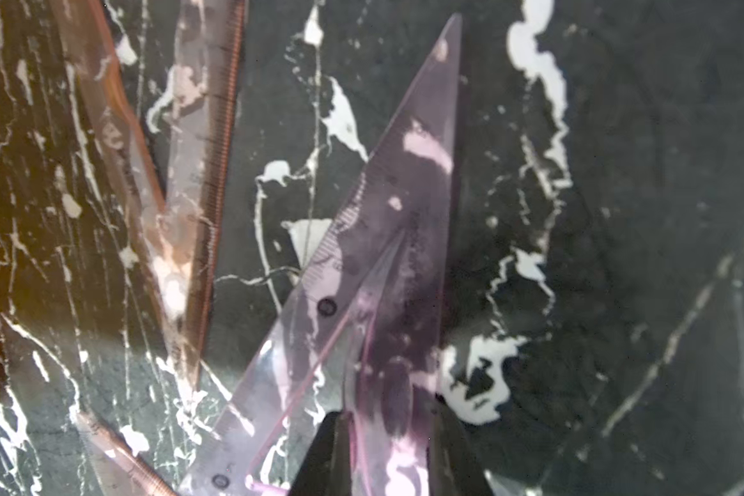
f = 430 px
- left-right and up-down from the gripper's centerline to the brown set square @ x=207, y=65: 0.039 meters to the left, then 0.069 meters up
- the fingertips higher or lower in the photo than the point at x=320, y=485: higher
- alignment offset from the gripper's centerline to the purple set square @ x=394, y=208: 0.000 meters to the left, then 0.048 meters up
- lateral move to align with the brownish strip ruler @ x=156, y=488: 0.072 meters to the left
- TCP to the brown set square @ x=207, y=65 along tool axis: 0.027 meters
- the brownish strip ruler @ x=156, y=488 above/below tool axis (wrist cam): 0.047 meters down
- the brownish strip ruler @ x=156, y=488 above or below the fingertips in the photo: below
